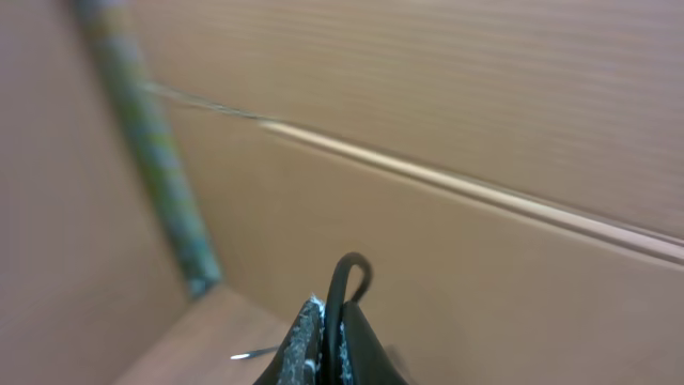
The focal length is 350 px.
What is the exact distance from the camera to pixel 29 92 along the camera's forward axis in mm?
370

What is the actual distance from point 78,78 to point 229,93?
176mm

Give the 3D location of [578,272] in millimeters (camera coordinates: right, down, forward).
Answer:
(210, 71, 301)

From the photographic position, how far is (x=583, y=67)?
0.219m

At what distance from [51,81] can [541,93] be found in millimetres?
486

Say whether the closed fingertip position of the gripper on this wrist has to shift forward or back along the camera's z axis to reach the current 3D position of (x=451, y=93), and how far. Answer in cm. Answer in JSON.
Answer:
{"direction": "forward", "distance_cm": 17.8}

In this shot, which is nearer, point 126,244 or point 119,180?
point 119,180

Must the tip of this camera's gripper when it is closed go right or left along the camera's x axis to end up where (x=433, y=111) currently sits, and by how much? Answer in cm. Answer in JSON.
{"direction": "right", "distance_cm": 7.9}

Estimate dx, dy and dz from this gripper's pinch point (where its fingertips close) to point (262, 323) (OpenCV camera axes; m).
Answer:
(-0.149, 0.224, 0.579)

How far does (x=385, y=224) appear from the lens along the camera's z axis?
39.5 centimetres

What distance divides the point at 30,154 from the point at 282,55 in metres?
0.310

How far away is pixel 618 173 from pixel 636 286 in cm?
10.8

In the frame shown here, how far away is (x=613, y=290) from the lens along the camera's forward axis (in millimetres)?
293

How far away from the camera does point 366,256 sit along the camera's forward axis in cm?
44.8

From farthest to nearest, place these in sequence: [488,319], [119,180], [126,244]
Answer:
1. [126,244]
2. [119,180]
3. [488,319]

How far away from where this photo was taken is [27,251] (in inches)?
16.36

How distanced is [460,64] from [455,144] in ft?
0.221

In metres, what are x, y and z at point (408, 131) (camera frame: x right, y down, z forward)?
(0.063, -0.054, 0.312)

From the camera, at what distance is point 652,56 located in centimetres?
19.9

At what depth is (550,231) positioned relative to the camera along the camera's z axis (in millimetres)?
293

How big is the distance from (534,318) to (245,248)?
0.454 metres

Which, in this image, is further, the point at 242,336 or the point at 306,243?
the point at 242,336

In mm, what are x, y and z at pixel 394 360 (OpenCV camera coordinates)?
(92, 278, 565)

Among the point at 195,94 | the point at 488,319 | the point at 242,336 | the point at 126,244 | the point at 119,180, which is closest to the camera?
the point at 488,319

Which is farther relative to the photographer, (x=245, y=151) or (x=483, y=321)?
(x=245, y=151)

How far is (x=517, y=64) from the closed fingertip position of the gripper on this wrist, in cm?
22.4

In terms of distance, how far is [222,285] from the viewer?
747 millimetres
